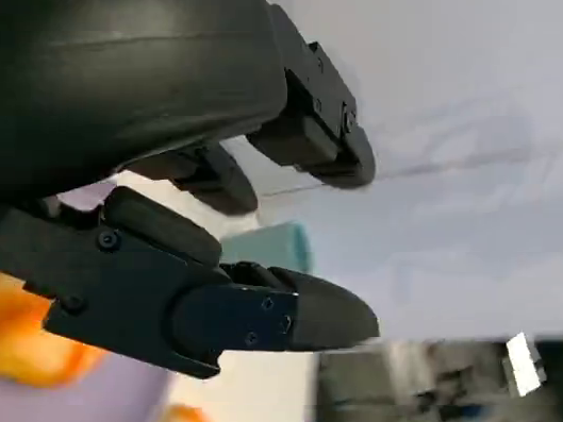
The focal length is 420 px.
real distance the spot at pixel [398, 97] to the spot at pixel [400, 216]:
17.6 cm
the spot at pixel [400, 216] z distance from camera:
57.9 cm
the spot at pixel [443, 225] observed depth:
57.3 cm
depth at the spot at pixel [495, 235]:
56.2 cm
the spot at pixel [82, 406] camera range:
28.0 cm
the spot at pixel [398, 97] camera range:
47.5 cm
